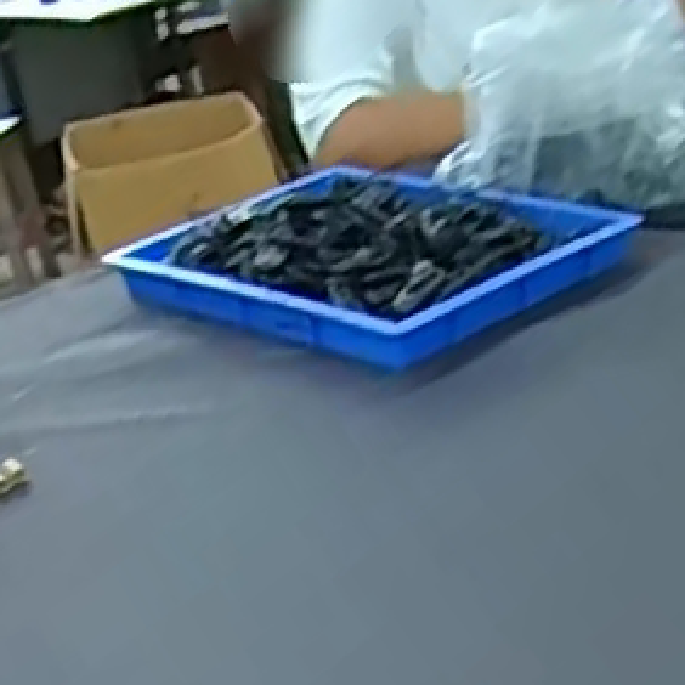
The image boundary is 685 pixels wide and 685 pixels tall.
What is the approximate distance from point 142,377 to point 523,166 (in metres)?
0.38

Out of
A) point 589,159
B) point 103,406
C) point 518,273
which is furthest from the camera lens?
point 589,159

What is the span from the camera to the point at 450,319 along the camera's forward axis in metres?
0.96

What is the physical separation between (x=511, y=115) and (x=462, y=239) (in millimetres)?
172

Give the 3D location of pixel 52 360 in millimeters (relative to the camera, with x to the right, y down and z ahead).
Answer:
(-215, 13, 1013)

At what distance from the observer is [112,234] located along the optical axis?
2669 mm

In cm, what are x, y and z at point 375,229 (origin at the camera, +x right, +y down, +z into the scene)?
(2.5, -8.8, 107.9)

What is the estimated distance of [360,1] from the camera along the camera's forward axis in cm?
164.0

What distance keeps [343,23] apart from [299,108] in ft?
0.78

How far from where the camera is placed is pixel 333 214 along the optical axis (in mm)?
1095

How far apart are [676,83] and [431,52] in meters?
0.39

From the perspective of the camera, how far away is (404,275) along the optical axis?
100.8 cm

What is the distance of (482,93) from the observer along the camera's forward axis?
1181 millimetres

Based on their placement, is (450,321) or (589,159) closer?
(450,321)

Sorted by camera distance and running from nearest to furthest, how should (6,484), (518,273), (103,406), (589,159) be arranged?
(6,484) < (103,406) < (518,273) < (589,159)

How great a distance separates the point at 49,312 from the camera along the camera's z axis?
114.3 centimetres

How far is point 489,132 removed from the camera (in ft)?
3.88

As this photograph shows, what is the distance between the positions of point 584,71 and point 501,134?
0.292 feet

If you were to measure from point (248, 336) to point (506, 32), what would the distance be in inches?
14.32

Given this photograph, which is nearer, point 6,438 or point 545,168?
point 6,438

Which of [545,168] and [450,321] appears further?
[545,168]

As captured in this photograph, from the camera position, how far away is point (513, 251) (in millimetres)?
1041

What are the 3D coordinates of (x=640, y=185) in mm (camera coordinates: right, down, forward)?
(244, -128, 1151)
